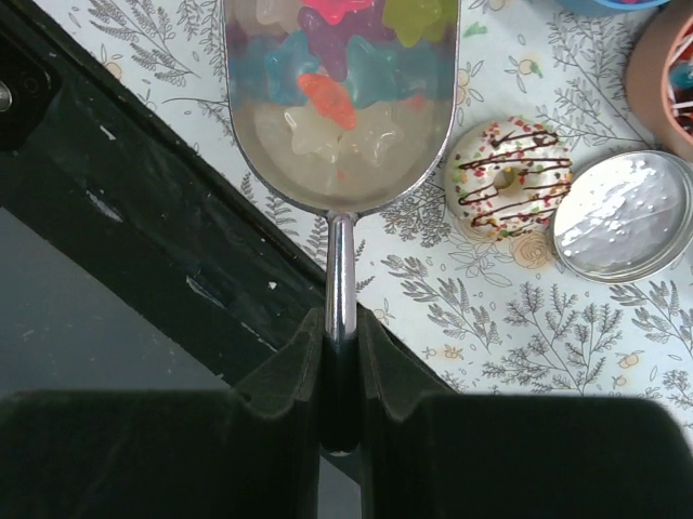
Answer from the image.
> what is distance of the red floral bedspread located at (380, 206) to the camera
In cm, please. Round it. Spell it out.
can't see any red floral bedspread
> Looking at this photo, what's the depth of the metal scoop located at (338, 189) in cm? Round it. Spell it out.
thirteen centimetres
